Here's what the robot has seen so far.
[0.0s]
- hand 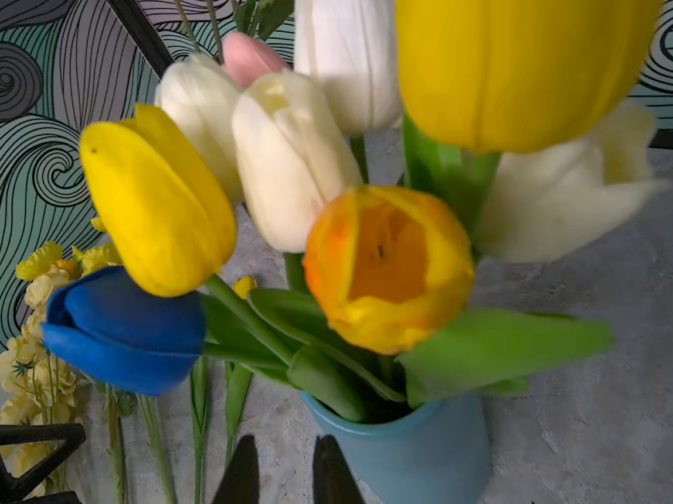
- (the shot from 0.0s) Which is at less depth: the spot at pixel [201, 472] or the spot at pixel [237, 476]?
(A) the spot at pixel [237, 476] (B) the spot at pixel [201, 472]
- A
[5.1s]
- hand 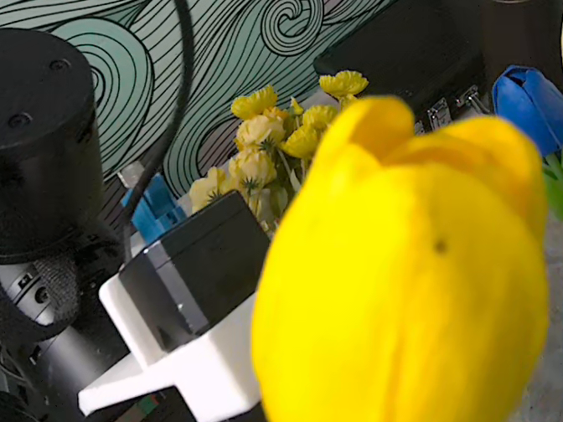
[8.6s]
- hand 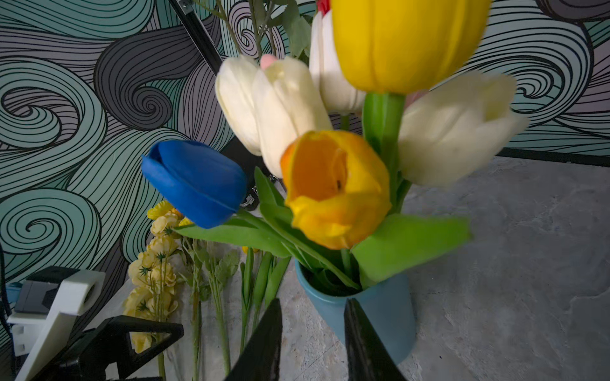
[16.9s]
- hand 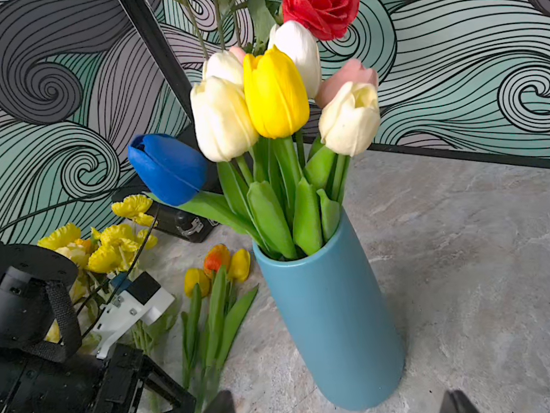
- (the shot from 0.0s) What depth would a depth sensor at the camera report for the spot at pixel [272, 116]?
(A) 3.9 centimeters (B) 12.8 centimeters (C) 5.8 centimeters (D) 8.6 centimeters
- D
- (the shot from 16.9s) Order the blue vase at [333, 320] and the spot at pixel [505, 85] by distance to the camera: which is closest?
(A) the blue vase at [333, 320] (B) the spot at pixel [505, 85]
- A
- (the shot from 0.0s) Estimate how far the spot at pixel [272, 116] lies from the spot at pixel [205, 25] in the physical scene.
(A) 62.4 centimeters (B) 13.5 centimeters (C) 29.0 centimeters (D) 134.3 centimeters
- A
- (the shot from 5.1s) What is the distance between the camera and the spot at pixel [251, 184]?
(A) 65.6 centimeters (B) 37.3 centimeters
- A
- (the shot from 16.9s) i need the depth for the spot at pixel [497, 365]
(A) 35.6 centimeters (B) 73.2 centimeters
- A
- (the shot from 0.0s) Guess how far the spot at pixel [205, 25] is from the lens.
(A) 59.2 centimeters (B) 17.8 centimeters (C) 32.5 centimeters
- A
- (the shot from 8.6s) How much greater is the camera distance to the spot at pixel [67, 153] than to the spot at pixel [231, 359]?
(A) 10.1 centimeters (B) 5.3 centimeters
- A
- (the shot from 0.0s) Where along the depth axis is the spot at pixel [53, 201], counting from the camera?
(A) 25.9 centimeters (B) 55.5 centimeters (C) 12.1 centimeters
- B
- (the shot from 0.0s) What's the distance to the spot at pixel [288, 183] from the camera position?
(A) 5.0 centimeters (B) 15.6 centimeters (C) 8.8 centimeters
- C
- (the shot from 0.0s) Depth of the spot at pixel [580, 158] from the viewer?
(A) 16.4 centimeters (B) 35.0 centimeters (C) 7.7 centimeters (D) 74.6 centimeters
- C
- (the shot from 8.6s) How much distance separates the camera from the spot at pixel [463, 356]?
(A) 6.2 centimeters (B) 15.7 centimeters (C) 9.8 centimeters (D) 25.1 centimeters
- D
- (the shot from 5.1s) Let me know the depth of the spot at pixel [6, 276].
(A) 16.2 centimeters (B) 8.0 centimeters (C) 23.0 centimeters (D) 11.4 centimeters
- C
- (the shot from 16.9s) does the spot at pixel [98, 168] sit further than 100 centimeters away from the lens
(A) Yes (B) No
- B
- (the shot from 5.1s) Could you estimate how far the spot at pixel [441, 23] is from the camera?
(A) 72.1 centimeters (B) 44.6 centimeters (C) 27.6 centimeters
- A
